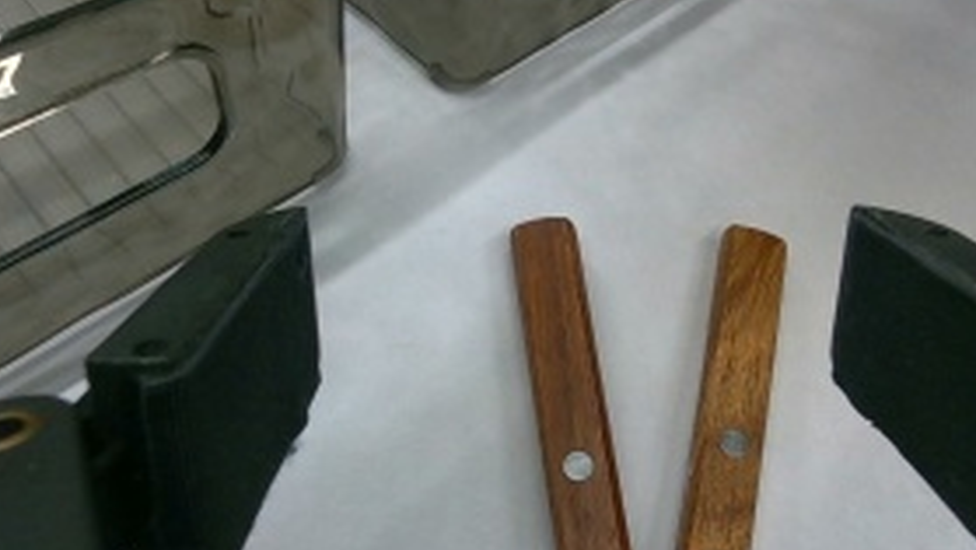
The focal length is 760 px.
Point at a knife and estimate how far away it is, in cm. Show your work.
Location: (571, 394)
Edges: (539, 427), (608, 415)
Size in the image = √((608 - 539)² + (427 - 415)²) = 70 px
Actual size ≈ 1.4 cm
Depth = focal length · actual size / size in the image = 760 · 1.4 / 70 = 15.2 cm
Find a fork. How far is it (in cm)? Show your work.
Location: (729, 394)
Edges: (696, 421), (765, 429)
Size in the image = √((765 - 696)² + (429 - 421)²) = 69 px
Actual size ≈ 1.5 cm
Depth = focal length · actual size / size in the image = 760 · 1.5 / 69 = 16.5 cm
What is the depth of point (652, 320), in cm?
18.6
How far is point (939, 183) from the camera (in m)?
0.229
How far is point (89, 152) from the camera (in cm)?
18.8
